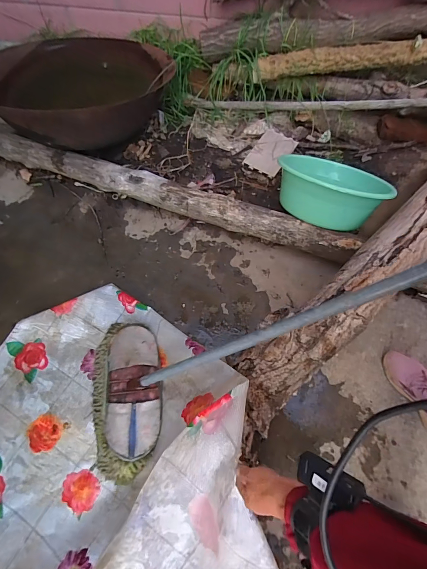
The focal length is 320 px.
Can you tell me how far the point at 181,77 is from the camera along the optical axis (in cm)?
129.5

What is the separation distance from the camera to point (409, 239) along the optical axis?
80.7 cm

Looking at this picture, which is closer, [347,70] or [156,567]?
[156,567]

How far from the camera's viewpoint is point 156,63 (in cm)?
115.0

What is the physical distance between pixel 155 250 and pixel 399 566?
3.044 ft

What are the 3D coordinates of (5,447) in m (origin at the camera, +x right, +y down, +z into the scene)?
(-0.533, 0.412, 0.811)

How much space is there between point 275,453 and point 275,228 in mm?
624

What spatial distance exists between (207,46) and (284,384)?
1.256 meters

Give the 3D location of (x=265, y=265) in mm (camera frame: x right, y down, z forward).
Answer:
(171, -68, 1063)

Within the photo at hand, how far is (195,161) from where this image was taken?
1223mm

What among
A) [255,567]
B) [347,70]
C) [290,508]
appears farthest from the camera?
[347,70]

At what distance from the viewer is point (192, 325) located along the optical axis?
96.8cm

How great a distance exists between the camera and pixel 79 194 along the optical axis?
1.126 m

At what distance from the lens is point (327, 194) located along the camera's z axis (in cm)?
89.3

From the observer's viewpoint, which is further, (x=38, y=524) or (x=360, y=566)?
(x=38, y=524)

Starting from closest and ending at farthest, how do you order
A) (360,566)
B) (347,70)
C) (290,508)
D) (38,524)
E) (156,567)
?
1. (360,566)
2. (290,508)
3. (156,567)
4. (38,524)
5. (347,70)

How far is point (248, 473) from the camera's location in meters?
0.483

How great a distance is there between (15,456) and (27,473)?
0.179 ft

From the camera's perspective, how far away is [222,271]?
3.437 feet

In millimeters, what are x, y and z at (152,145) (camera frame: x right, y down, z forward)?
(-247, -562, 1241)

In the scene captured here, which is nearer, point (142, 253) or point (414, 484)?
point (414, 484)

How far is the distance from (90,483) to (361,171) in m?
1.250

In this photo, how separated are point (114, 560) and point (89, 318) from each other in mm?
567
